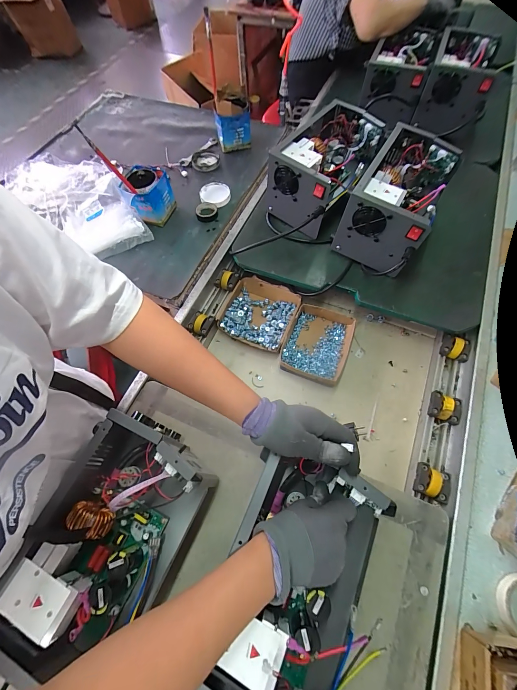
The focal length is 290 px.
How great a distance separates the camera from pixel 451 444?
21.98 inches

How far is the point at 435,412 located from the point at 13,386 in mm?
661

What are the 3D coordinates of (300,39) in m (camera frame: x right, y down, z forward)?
(0.163, -1.171, 1.106)

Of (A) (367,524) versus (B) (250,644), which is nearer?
(B) (250,644)

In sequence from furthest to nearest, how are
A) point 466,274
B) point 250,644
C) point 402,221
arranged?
point 466,274 > point 402,221 > point 250,644

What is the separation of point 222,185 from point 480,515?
3.121 feet

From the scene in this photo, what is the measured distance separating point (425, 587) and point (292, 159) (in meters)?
0.819

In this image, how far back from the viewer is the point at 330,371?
2.181 ft

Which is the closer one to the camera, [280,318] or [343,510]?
[343,510]

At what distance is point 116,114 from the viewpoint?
1026 mm

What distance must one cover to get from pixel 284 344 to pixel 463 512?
1.452 ft

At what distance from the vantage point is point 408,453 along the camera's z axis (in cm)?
58.6

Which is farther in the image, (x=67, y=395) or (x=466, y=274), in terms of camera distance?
(x=466, y=274)

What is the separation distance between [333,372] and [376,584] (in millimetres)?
375

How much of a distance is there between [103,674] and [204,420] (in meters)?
0.350

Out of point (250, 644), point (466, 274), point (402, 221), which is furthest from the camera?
point (466, 274)

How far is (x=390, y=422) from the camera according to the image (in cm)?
61.7

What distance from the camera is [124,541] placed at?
1.340ft

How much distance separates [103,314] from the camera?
0.309 m

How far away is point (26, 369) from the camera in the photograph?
0.244 m

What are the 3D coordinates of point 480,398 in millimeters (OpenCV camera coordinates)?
(426, 103, 556)

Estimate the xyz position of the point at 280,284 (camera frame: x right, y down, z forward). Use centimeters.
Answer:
(5.6, -15.3, 73.1)

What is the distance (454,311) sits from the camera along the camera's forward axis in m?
0.640
